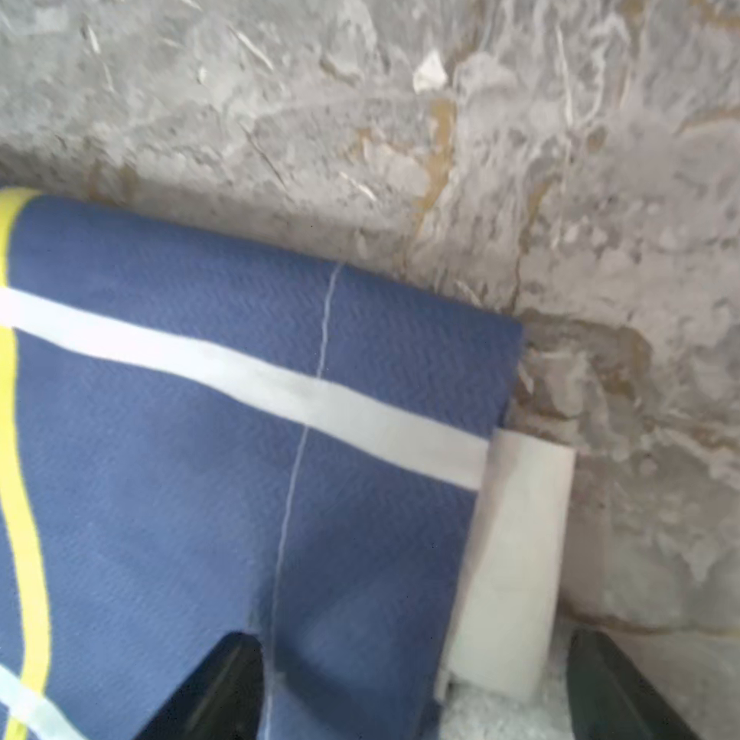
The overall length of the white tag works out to 4.6 cm.
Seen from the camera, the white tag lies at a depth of 9.3 cm.
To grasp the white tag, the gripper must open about 1.8 cm.
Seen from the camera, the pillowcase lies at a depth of 10.4 cm.
